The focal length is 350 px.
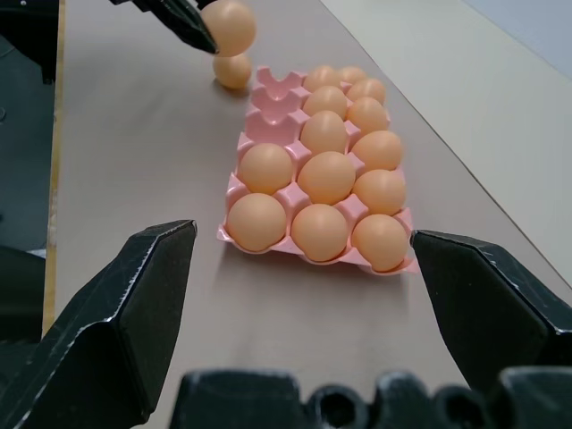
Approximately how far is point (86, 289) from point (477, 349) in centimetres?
7.8

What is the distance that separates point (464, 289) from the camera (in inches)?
3.04

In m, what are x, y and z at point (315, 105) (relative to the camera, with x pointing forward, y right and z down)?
(0.322, 0.031, -0.098)

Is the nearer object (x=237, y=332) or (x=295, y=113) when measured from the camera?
(x=237, y=332)

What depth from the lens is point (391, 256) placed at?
0.770 feet

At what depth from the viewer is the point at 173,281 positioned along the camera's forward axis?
0.267ft

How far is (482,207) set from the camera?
1.081 feet

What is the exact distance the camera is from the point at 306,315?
0.753ft

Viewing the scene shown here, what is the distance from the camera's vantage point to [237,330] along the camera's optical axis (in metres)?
0.215

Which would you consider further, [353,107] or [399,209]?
[353,107]

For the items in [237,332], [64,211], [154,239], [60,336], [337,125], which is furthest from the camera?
[337,125]

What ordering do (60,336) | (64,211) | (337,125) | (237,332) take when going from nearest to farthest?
(60,336), (237,332), (64,211), (337,125)

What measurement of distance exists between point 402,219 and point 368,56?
1.092 ft

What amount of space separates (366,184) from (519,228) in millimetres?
166

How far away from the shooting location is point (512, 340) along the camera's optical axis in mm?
64

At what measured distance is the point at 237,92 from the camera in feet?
1.252

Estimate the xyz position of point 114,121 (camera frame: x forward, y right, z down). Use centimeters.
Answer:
(31.8, -15.2, -8.3)

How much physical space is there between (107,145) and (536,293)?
313 millimetres

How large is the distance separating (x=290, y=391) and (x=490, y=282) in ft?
0.148

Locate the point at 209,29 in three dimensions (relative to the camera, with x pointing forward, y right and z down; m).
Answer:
(0.306, -0.063, -0.161)

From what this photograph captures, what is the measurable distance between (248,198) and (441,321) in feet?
0.543

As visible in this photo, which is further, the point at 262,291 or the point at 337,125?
the point at 337,125

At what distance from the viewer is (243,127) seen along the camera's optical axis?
34.7 cm
